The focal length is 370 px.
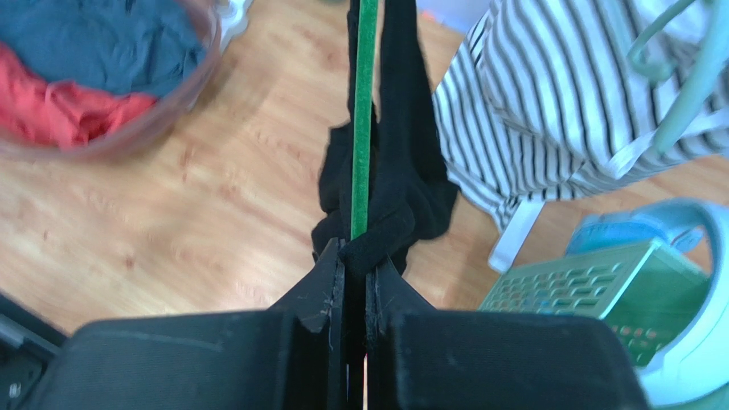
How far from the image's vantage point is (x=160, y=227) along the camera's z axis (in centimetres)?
53.2

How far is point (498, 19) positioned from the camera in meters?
0.379

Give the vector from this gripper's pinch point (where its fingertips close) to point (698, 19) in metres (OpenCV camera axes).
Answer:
(0.216, -0.134, 0.083)

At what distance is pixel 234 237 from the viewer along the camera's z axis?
0.530 metres

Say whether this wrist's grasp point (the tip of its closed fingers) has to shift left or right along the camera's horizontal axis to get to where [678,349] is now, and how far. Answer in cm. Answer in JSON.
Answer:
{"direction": "right", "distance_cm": 21.3}

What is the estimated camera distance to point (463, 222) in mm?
541

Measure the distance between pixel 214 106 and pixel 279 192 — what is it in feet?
0.591

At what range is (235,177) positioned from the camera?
55.4 cm

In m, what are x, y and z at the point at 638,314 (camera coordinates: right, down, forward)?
(0.230, 0.091, 0.299)

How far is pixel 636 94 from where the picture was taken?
0.289m

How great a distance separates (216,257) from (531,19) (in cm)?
47.8

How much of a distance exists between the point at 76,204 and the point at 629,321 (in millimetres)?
693

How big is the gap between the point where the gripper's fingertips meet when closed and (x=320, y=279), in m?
0.053

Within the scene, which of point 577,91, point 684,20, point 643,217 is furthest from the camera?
point 643,217

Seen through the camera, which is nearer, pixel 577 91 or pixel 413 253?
pixel 577 91

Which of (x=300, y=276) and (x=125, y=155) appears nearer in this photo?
(x=300, y=276)

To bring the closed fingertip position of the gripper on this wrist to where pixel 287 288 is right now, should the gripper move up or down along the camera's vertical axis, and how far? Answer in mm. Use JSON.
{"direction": "down", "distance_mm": 102}

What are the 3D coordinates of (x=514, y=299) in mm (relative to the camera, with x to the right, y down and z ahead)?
(175, 109, 413)

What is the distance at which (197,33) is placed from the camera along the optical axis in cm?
54.0

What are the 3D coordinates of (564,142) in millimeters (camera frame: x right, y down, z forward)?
(196, -58, 348)

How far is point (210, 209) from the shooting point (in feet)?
1.772

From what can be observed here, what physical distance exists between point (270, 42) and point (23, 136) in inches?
14.94

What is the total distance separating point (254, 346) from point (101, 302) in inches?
23.55

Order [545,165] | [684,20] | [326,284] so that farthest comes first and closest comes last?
[545,165]
[684,20]
[326,284]

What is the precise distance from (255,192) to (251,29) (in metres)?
0.290

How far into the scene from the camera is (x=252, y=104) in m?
0.586

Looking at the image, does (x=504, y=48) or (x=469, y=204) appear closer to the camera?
(x=504, y=48)
